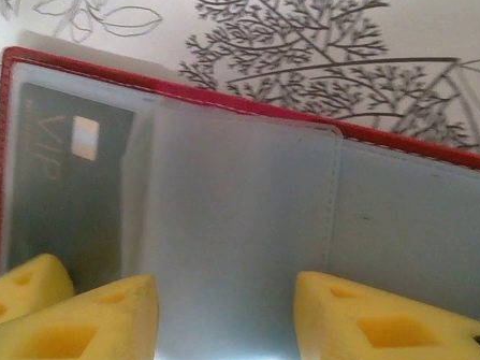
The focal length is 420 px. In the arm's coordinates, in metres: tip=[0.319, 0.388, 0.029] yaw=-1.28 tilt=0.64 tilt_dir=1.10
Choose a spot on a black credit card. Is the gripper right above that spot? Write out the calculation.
Black credit card: pixel (72, 138)
Going straight down, the gripper lands at: (239, 283)
Gap right in the image ≈ -0.049 m
Gap up in the image ≈ 0.036 m
Image right, in the arm's axes = (cos(yaw), sin(yaw)) = (cos(-1.28), sin(-1.28)) = (0.287, -0.958)
Image up, in the arm's axes = (-sin(yaw), cos(yaw)) = (0.958, 0.287)
Move = gap right · image right + gap up · image up = -0.049 · (0.287, -0.958) + 0.036 · (0.958, 0.287) = (0.020, 0.057) m
Goal = tip + move = (0.319, 0.388) + (0.020, 0.057) = (0.339, 0.445) m
Length of the move = √(0.020² + 0.057²) = 0.060 m
Lined up (within 0.02 m)? 0.060 ≥ 0.02, so no
